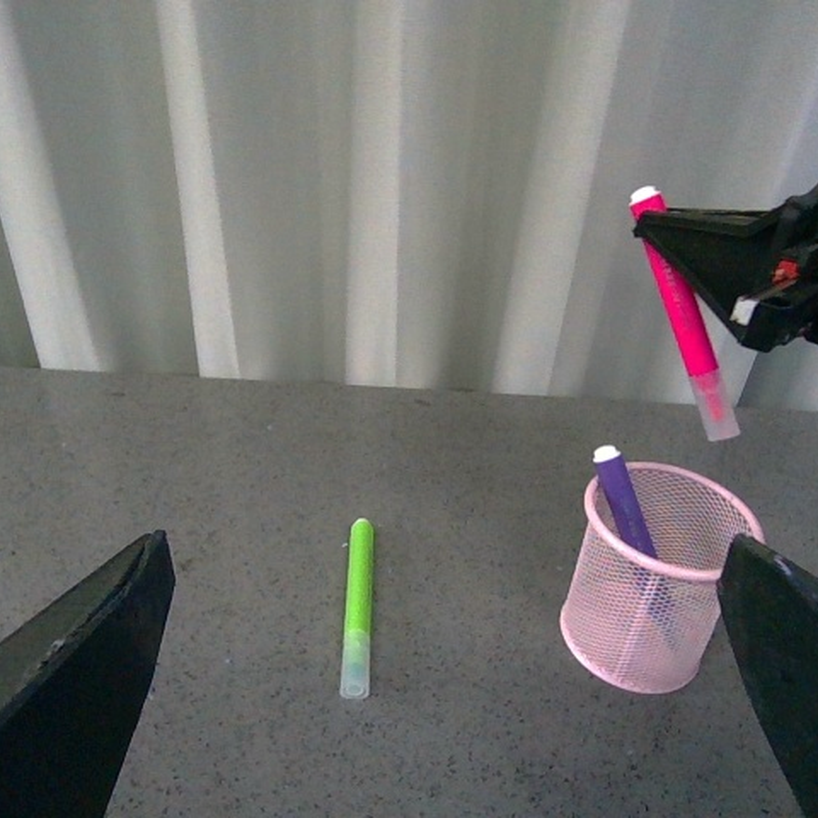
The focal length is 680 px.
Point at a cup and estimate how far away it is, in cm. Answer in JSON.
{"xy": [638, 614], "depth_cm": 34.9}
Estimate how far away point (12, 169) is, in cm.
54.9
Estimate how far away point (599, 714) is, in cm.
36.3
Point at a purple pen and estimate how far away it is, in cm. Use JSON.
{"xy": [614, 481], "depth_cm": 36.6}
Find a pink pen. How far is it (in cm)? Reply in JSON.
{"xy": [713, 401], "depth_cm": 31.9}
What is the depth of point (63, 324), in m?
0.635
